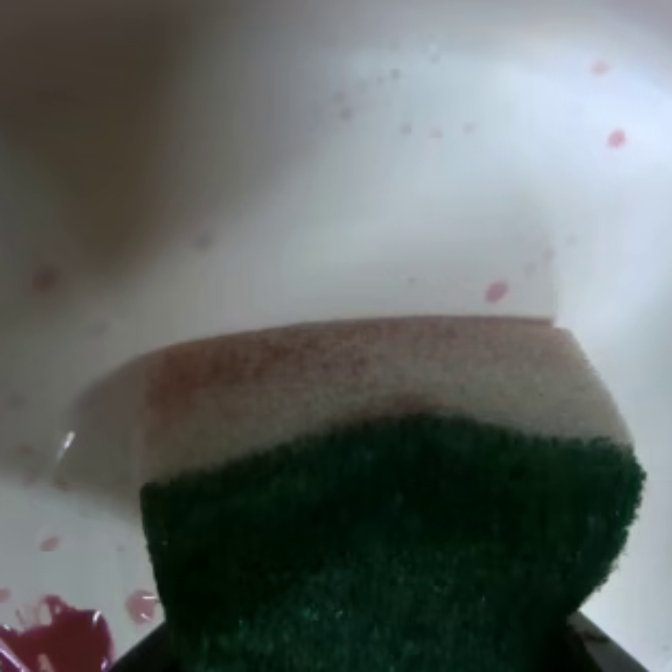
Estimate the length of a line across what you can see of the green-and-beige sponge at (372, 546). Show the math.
Physical span ~ 5.0 cm
Edges: (147, 546), (623, 546)
Span in the image = 623 - 147 = 476 px
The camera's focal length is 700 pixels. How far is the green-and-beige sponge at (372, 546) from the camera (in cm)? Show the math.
Depth = focal length * physical span / span in the image = 700 * 5.0 / 476 = 7.4 cm
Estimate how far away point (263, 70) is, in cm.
7.7
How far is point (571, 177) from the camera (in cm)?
9.1
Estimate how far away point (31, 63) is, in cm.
7.1
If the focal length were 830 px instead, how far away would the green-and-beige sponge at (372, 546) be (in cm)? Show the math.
Depth = focal length * physical span / span in the image = 830 * 5.0 / 476 = 8.7 cm
